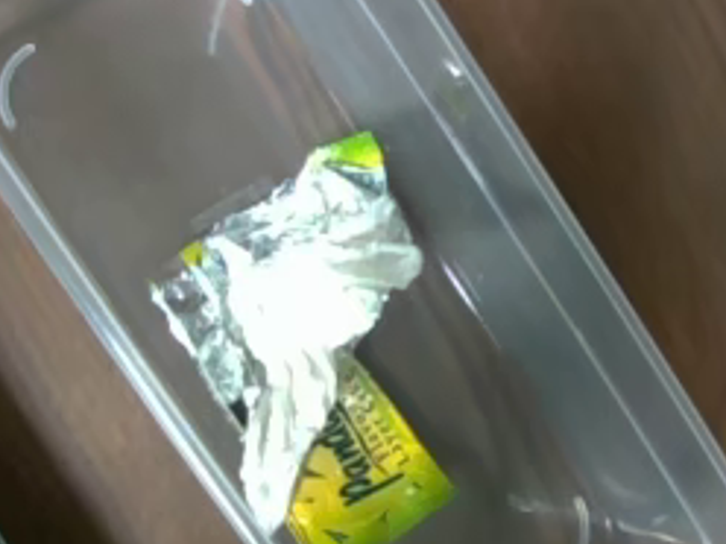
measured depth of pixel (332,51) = 36.1 cm.
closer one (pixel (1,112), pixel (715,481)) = Pixel (715,481).
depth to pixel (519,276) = 33.6 cm.
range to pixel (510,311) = 36.1 cm.
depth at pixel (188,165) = 36.5 cm.
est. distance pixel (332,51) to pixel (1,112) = 11.8 cm.
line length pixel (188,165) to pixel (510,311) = 13.2 cm.
